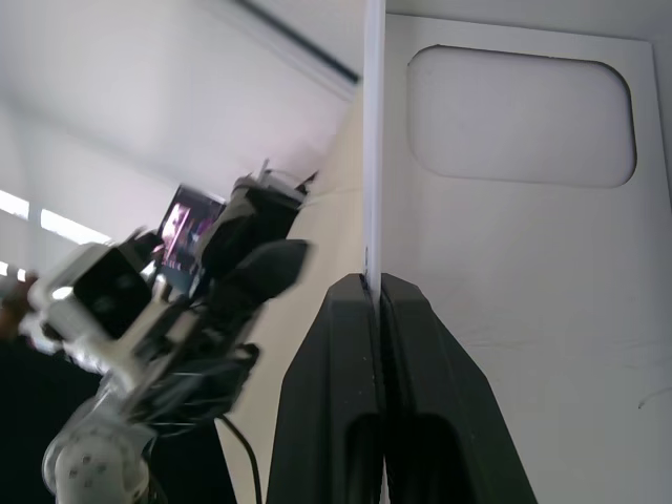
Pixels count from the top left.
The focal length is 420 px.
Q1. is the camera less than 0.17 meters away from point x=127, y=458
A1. no

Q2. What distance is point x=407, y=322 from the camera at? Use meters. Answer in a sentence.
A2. Measured from the camera, point x=407, y=322 is 0.07 meters away.

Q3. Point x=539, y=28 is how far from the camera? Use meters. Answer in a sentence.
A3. The range from the camera to point x=539, y=28 is 0.16 meters.

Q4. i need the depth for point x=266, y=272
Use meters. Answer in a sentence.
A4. The range from the camera to point x=266, y=272 is 0.22 meters.

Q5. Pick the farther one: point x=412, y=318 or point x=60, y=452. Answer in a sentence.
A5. Comparing point x=60, y=452 and point x=412, y=318, the more distant object is point x=60, y=452.

